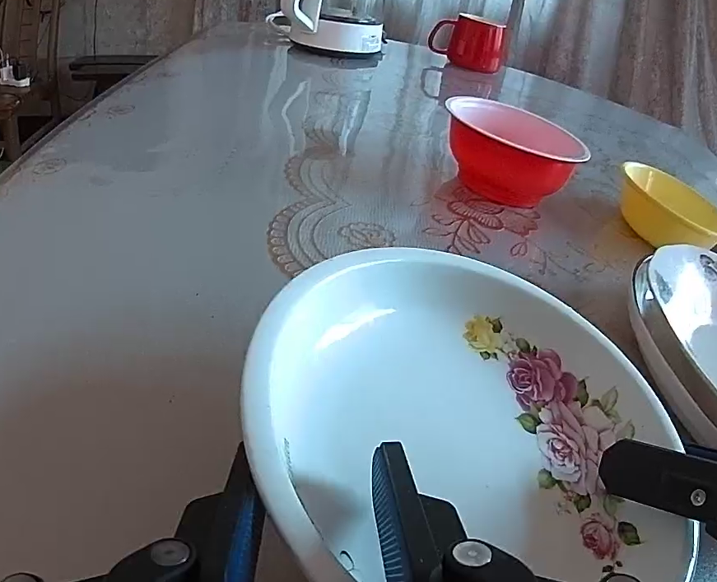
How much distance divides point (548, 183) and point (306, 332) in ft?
0.854

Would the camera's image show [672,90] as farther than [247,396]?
Yes

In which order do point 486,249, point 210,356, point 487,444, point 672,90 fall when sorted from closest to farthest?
point 487,444
point 210,356
point 486,249
point 672,90

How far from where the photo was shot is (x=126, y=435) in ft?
0.532

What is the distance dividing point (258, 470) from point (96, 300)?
0.154 m

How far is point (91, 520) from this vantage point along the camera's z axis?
13.4 cm

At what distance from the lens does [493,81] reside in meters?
0.718

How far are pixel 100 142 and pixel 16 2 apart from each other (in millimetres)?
2114

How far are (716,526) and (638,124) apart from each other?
2.806 ft

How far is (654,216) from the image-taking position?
0.350m

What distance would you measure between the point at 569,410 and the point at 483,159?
8.32 inches

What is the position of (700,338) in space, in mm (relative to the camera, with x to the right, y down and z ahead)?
(220, 26, 268)

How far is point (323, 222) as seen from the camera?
0.294 meters

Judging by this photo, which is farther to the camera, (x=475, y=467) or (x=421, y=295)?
(x=421, y=295)

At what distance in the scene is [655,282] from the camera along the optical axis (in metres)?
0.239

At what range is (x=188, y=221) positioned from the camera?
0.896ft

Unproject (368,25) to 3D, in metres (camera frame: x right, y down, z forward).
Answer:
(0.020, -0.371, 0.636)

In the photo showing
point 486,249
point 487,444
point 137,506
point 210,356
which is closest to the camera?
point 137,506

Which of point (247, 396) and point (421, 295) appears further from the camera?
point (421, 295)

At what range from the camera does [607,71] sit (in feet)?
5.441

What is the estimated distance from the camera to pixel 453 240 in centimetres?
30.7

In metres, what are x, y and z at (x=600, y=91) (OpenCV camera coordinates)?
(0.957, -0.787, 1.714)

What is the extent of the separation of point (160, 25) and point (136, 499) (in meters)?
2.141
